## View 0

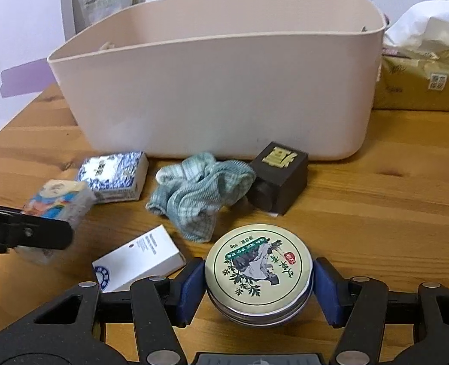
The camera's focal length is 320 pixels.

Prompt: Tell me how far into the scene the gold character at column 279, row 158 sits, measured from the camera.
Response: 9.1 inches

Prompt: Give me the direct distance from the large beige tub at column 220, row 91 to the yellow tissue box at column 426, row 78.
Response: 8.7 inches

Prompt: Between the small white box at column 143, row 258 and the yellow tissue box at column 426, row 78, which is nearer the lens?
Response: the small white box

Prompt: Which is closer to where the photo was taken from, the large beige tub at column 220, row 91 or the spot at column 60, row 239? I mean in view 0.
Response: the spot at column 60, row 239

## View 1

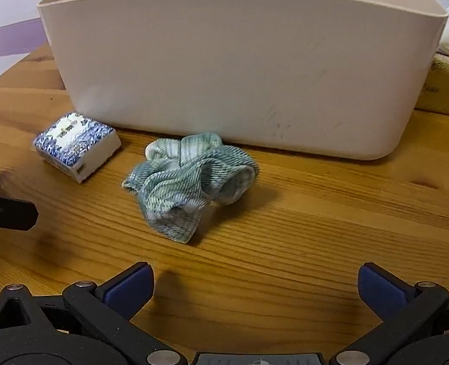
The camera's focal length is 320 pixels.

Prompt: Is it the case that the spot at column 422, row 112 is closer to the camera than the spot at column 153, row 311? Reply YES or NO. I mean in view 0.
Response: NO

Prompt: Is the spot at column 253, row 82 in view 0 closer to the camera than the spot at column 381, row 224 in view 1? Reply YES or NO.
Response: NO

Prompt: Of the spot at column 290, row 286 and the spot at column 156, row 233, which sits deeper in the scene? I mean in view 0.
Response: the spot at column 156, row 233

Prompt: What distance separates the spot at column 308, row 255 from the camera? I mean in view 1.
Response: 6.6 inches

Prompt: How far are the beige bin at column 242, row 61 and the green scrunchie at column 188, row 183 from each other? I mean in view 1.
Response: 3.0 inches

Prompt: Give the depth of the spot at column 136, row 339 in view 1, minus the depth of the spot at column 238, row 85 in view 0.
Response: -6.0 inches

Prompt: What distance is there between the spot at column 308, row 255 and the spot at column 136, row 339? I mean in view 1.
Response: 4.9 inches

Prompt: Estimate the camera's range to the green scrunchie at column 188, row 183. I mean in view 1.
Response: 5.8 inches

